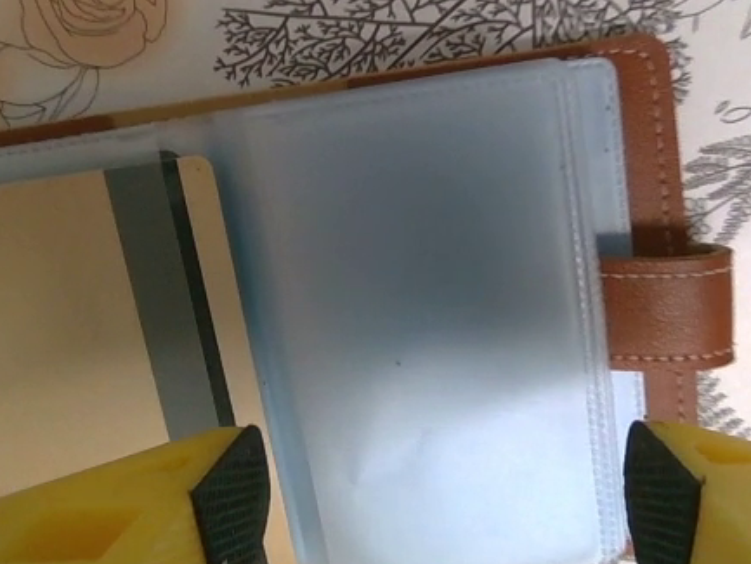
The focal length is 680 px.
How far is the tan card @ x=30, y=309 from where the fingertips are? Roughly is fine.
79 mm
How far is the card holder @ x=647, y=137 from where the fingertips are? Roughly is fine.
66 mm
